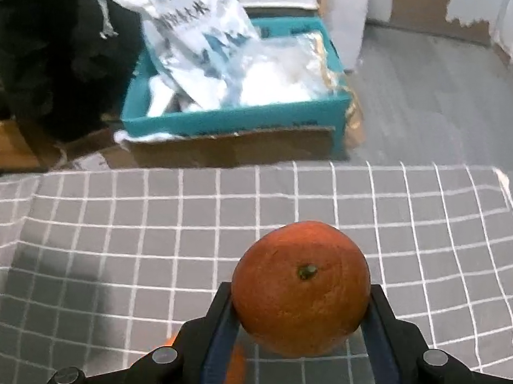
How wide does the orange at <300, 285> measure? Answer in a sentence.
Edge to edge, the orange at <300, 285> spans 43 mm.

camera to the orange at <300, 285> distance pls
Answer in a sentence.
From where the picture was taken, the orange at <300, 285> is about 91 mm away.

